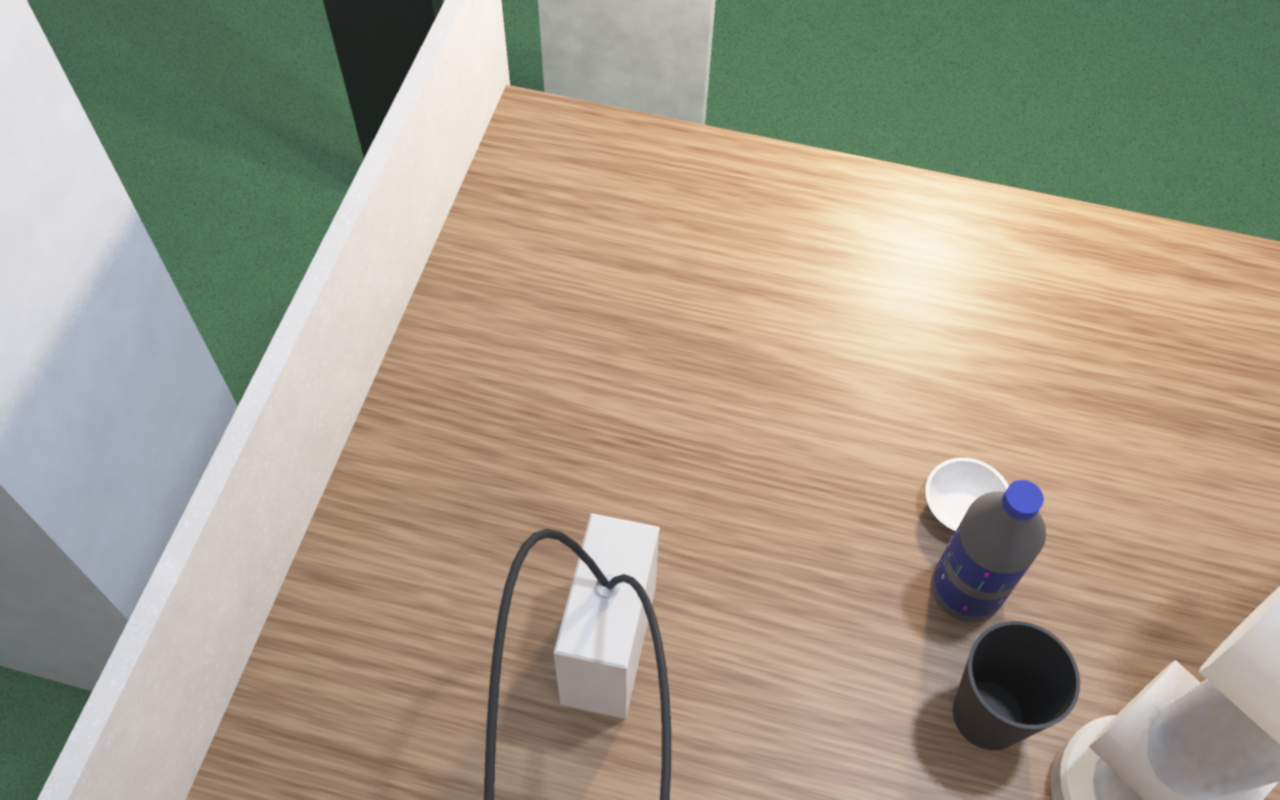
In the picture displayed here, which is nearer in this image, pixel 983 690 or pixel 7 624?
pixel 983 690

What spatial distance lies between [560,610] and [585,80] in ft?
4.384

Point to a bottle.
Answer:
(990,552)

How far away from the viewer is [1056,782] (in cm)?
102.1

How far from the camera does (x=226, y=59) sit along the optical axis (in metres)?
2.623

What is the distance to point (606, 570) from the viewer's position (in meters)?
0.990

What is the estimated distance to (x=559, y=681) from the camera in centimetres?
101.2

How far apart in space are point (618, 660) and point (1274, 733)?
48.0cm

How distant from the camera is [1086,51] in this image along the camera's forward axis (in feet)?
8.773

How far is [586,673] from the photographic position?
0.979 meters

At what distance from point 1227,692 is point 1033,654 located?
0.409m

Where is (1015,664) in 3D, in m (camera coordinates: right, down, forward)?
(0.323, 0.228, 1.046)

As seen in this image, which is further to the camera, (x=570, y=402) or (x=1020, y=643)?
(x=570, y=402)

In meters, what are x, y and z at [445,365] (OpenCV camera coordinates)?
(-0.200, -0.036, 1.252)

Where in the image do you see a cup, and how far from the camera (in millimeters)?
[1014, 685], 1066 millimeters

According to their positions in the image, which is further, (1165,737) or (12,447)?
(12,447)

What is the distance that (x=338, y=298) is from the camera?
1101mm

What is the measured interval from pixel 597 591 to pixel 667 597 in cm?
16.1

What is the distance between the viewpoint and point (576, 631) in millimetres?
962
